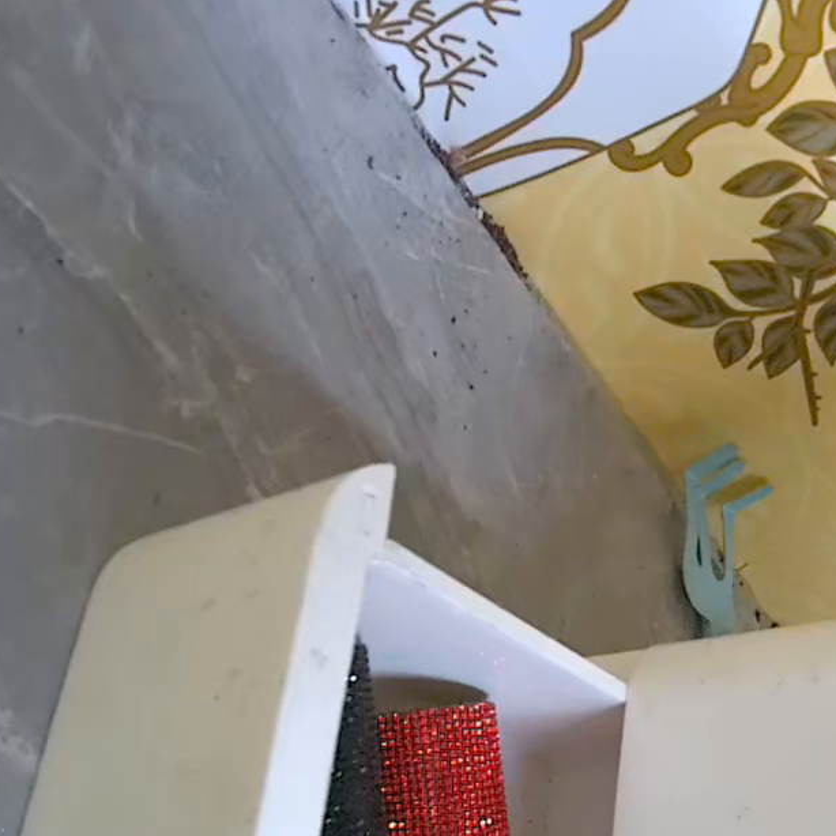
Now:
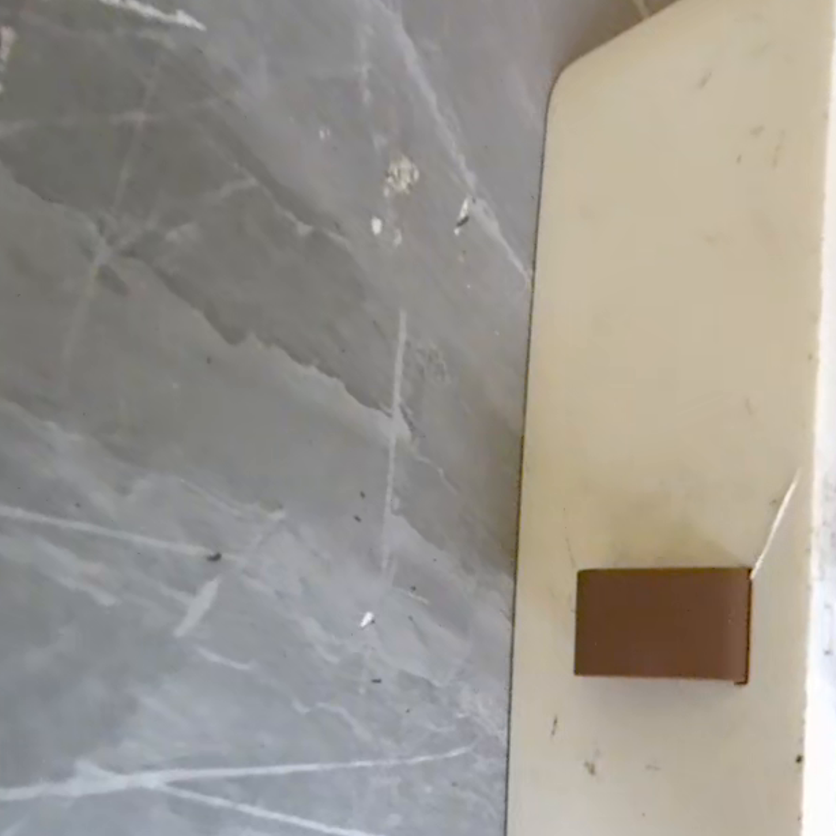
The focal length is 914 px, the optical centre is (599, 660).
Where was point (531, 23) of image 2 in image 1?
[113, 551]
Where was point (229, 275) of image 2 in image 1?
out of view
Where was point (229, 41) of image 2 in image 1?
out of view
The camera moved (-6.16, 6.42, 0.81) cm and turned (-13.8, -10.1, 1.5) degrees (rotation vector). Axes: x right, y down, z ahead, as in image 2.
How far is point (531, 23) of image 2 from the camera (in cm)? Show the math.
Same point in image 1: (113, 551)
Lens distortion: small, but non-square pixels can throw off triangulation
Estimated depth ~ 21.2 cm
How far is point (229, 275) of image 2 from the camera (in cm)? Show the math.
Same point in image 1: out of view, so can't triangulate
Estimated depth ~ 15.9 cm
